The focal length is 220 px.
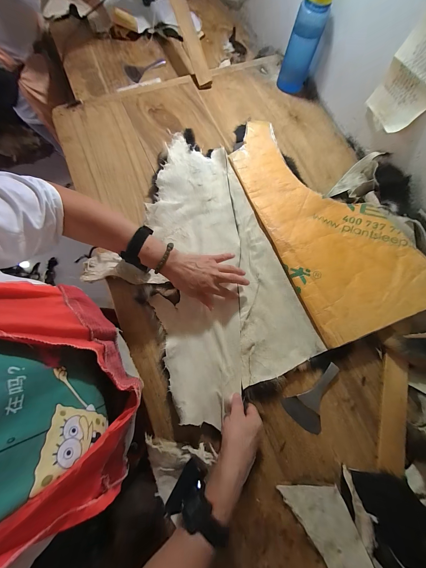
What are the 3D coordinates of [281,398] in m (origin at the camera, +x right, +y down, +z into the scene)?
(0.140, 0.233, 0.442)

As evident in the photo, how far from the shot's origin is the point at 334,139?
0.660 m

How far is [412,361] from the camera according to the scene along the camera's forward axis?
453 mm

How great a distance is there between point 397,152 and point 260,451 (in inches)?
29.93

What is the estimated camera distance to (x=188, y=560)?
0.872ft

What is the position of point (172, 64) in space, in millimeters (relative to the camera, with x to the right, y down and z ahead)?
(-142, -778, 776)

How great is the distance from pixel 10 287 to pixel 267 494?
514 mm

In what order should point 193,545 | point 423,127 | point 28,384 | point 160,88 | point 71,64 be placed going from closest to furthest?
point 28,384 → point 193,545 → point 423,127 → point 160,88 → point 71,64

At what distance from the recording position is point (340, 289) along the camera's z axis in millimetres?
488

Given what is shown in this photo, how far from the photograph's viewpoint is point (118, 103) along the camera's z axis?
645 millimetres

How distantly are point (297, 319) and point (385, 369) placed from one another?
20.7 cm

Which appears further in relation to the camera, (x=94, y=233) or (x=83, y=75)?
(x=83, y=75)

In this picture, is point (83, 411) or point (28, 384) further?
point (83, 411)

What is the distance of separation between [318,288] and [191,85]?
730 millimetres

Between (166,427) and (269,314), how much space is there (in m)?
0.305

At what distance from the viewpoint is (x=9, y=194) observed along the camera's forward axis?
0.907 ft

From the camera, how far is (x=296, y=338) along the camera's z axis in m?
0.469

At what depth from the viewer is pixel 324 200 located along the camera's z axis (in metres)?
0.573

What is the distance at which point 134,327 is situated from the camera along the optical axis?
1.516ft

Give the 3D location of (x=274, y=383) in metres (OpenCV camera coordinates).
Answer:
(0.121, 0.197, 0.430)

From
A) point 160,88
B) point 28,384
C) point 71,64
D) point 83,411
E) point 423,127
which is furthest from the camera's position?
point 71,64

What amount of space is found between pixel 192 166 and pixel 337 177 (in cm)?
40.3

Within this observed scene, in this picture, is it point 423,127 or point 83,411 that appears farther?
point 423,127
